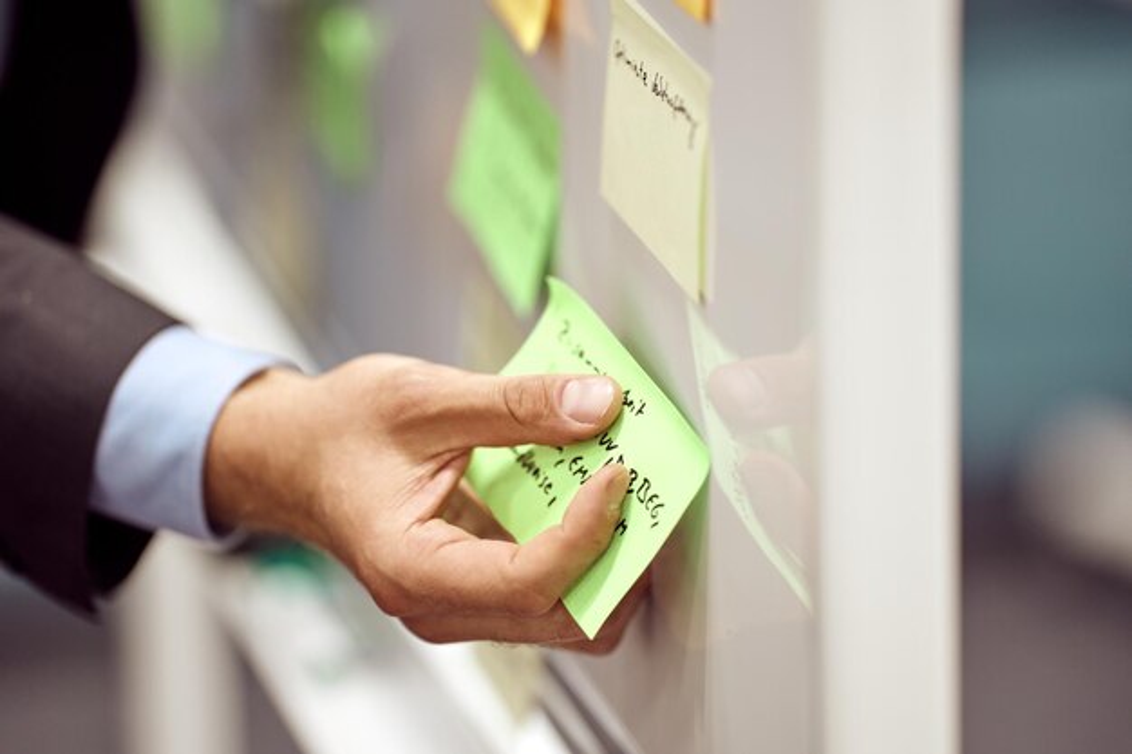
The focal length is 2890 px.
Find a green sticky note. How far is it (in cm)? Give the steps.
Position in the image: (563, 471)
Edge pixels: (563, 282), (595, 633)
Apparent size = √((595 - 563)² + (633 - 282)²) = 352 px
True size ≈ 10.4 cm
Depth = focal length × true size / apparent size = 2890 × 10.4 / 352 = 85.4 cm
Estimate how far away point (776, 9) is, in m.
0.755
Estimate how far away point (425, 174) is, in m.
1.180
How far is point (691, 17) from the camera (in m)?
0.806
